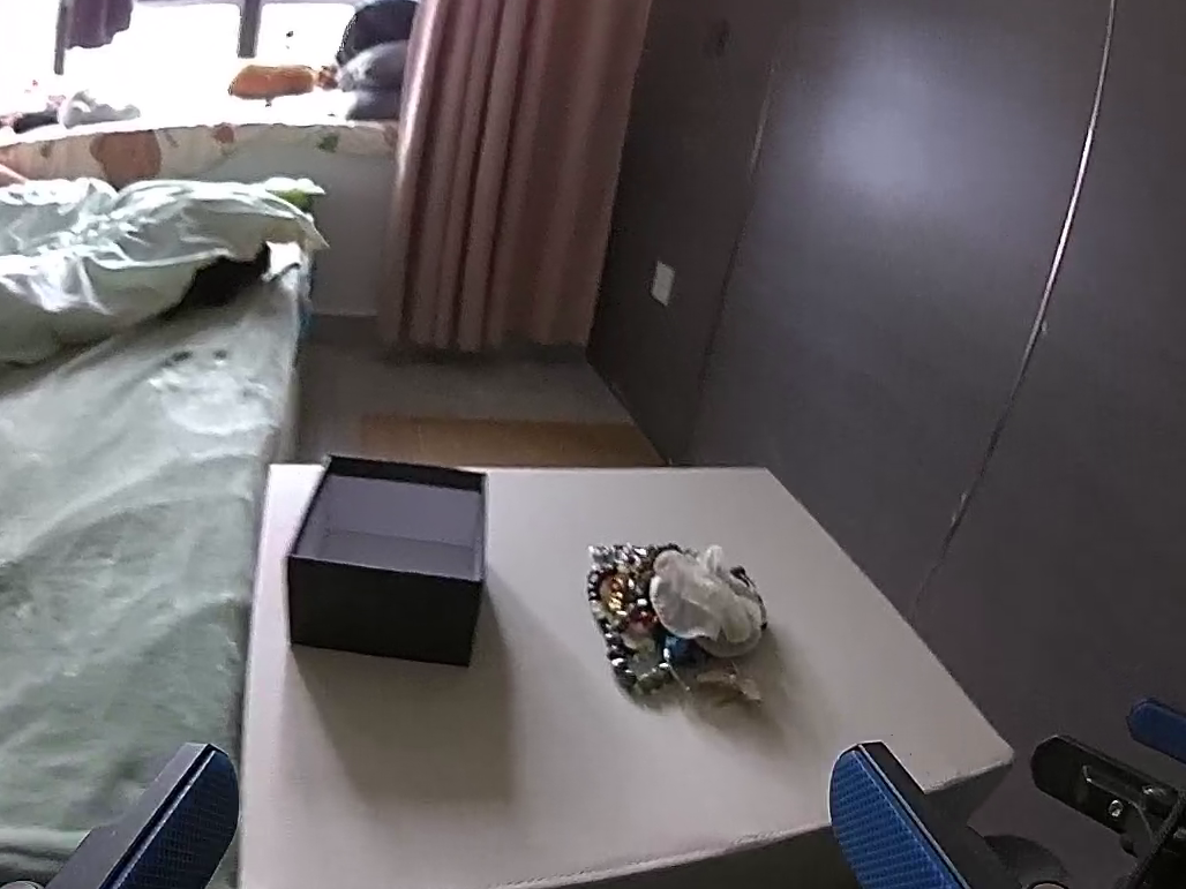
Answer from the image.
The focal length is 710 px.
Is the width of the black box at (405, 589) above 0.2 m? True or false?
false

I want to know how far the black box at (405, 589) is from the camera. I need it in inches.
14.1 in

